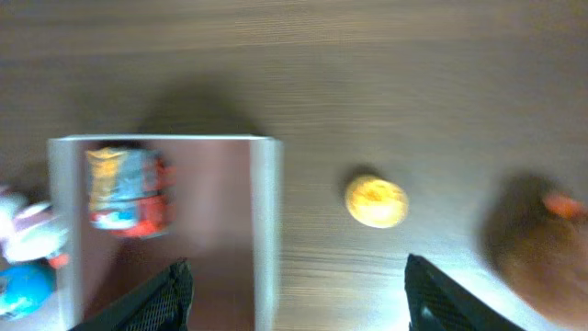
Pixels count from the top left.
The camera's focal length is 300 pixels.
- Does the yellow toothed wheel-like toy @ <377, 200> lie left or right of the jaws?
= right
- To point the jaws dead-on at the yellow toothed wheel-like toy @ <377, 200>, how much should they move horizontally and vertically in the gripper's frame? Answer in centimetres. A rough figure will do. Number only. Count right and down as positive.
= [9, 10]
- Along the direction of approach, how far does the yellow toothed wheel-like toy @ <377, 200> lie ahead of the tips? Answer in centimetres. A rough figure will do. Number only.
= 20
